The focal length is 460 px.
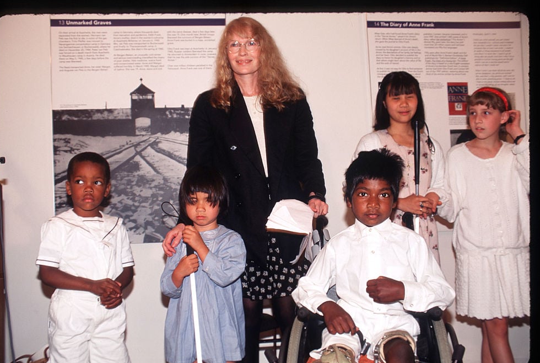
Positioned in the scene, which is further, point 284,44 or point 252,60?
point 284,44

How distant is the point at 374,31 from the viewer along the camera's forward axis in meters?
4.15

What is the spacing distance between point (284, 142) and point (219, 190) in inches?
21.9

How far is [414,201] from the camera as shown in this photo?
2929 millimetres

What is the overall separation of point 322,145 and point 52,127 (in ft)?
7.59

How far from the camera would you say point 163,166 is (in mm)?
3991

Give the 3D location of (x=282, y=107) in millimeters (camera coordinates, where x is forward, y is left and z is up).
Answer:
(2997, -80, 475)

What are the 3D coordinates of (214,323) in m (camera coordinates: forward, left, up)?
(2.59, 0.31, -0.79)

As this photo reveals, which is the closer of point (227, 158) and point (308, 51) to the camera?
point (227, 158)

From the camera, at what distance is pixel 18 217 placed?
3.87 meters

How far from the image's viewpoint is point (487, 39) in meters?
4.27

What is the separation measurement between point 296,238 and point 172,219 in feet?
5.04

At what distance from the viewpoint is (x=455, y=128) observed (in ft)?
13.8

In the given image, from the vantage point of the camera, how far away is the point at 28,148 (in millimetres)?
3899

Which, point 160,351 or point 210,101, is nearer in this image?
point 210,101

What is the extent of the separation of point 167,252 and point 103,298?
1.94ft

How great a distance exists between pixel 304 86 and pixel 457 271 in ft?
6.43

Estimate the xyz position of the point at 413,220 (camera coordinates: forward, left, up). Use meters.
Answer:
(2.89, -0.90, -0.24)

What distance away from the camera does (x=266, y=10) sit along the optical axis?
13.3ft

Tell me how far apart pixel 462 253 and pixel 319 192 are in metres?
1.33

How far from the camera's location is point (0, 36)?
3.93 m
